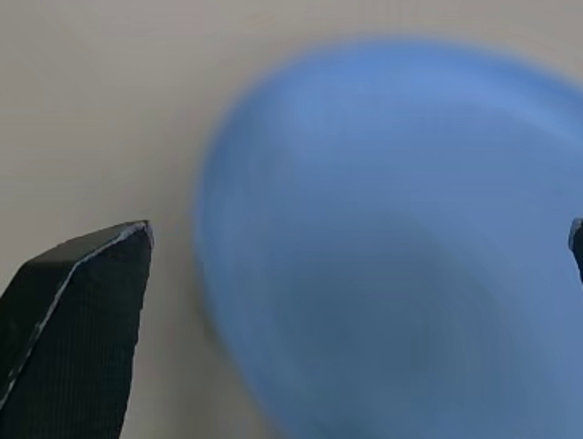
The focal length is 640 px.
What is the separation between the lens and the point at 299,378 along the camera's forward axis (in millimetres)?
150

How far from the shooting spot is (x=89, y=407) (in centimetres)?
7.6

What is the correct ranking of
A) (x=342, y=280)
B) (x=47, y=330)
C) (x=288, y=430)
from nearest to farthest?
(x=47, y=330) → (x=288, y=430) → (x=342, y=280)

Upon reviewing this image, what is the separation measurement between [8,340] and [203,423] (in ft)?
0.25

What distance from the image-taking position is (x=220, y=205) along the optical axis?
0.17 meters

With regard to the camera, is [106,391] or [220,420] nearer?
[106,391]

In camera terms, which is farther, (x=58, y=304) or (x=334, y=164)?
(x=334, y=164)

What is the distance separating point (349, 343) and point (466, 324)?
35 mm

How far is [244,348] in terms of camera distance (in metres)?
0.15

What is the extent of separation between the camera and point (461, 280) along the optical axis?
0.19 m

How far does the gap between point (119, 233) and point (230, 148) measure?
3.85 inches

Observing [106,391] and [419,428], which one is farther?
[419,428]

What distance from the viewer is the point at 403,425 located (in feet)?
0.49

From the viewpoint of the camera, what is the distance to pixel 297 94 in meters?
0.21

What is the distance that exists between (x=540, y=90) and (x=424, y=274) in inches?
4.21

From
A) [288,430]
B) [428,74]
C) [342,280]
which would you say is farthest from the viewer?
[428,74]

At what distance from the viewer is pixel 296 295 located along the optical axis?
0.17 meters

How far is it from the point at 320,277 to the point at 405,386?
37 mm

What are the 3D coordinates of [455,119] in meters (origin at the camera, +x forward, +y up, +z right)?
(0.235, 0.037, 0.061)

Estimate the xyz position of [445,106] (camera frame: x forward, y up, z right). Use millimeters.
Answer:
(237, 43, 58)

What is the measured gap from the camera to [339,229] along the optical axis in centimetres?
18.8

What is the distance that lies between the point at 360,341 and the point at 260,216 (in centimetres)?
4.4

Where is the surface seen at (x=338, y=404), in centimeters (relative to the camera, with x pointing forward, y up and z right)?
(14.9, -4.3, 1.1)
